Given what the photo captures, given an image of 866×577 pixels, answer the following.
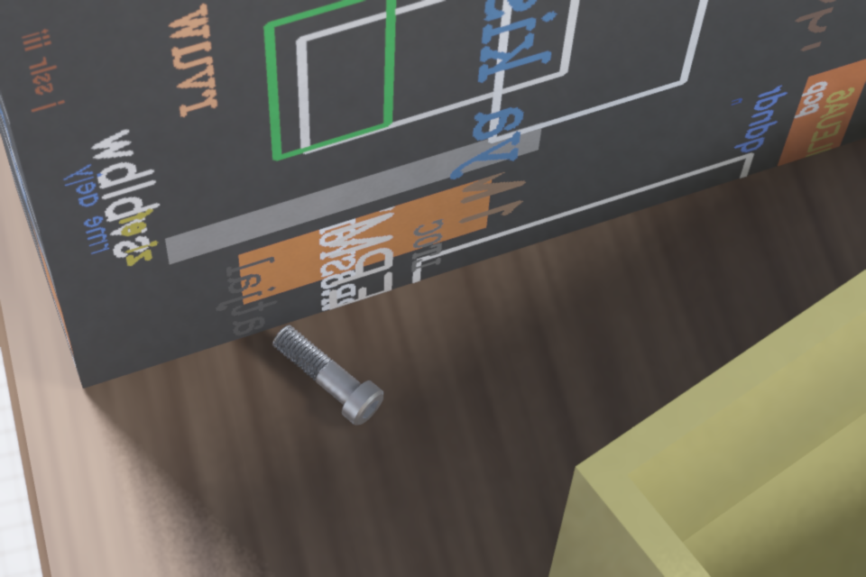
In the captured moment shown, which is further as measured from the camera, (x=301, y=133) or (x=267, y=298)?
(x=267, y=298)

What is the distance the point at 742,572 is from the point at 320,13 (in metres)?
0.15

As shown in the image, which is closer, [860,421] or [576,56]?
[576,56]

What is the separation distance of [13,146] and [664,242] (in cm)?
15.9

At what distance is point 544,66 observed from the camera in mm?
397

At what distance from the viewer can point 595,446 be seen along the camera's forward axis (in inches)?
17.39

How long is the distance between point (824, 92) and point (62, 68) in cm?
18.2

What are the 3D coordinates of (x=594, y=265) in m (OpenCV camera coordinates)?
(0.036, -0.005, 0.462)

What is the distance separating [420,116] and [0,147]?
0.396 ft

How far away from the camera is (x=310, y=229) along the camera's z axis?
0.42 m

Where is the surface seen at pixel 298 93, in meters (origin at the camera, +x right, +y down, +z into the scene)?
(-0.024, -0.035, 0.373)

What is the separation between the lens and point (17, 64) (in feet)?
1.10

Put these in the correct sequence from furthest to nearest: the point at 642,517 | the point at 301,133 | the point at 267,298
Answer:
the point at 267,298 > the point at 301,133 > the point at 642,517

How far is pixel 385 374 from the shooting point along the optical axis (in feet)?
1.47

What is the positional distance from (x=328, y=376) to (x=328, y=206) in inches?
1.69

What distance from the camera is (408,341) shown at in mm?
452

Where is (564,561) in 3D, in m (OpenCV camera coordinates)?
(0.025, 0.051, 0.393)

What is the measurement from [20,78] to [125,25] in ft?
0.06

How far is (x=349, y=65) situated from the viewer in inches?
14.64

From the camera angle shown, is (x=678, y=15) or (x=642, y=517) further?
(x=678, y=15)

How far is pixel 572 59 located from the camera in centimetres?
39.9

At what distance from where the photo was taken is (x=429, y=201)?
0.43 m

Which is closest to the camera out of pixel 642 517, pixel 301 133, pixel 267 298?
pixel 642 517
